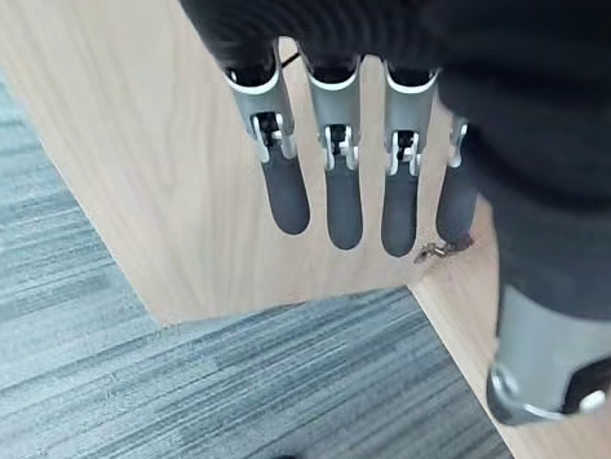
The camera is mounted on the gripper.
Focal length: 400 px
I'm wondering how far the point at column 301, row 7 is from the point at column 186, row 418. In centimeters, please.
57.9 centimeters

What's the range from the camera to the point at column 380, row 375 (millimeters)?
About 597 millimeters.

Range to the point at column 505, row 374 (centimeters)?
Roughly 10.1 centimeters.

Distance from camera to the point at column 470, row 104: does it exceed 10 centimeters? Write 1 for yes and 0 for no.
0

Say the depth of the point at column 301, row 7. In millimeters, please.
The point at column 301, row 7 sits about 72 millimeters away.

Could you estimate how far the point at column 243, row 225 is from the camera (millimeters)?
Roughly 407 millimeters from the viewpoint.

